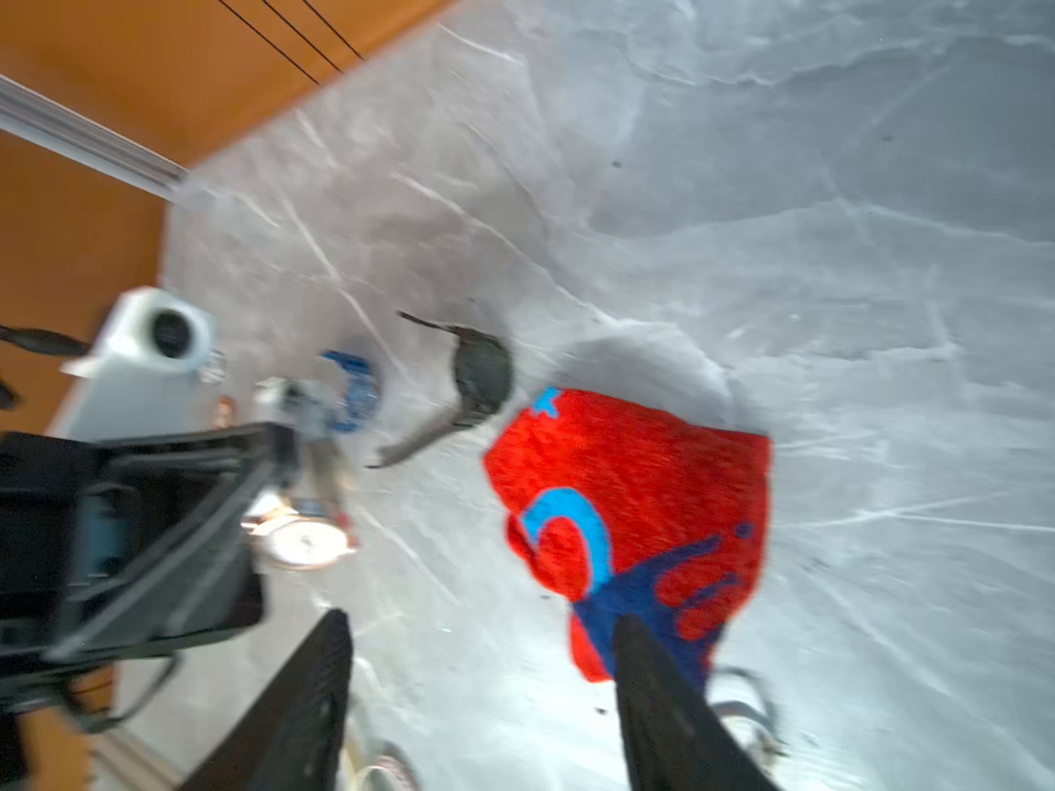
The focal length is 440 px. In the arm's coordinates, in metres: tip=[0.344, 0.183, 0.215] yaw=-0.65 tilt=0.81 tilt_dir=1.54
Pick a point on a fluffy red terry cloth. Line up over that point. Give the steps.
Fluffy red terry cloth: pixel (632, 492)
Spot straight below the gripper: (638, 550)
Error right in the picture ≈ -0.005 m
Error up in the picture ≈ 0.024 m
Picture right, in the arm's axes = (cos(yaw), sin(yaw)) = (cos(-0.65), sin(-0.65)) = (0.796, -0.605)
Picture up, in the arm's axes = (-sin(yaw), cos(yaw)) = (0.605, 0.796)
Move = error right × picture right + error up × picture up = -0.005 × (0.796, -0.605) + 0.024 × (0.605, 0.796) = (0.011, 0.022) m
Goal = tip + move = (0.344, 0.183) + (0.011, 0.022) = (0.355, 0.205) m
Length of the move = √(0.011² + 0.022²) = 0.025 m
Lined up before moving (within 0.02 m)? 0.025 ≥ 0.02, so no
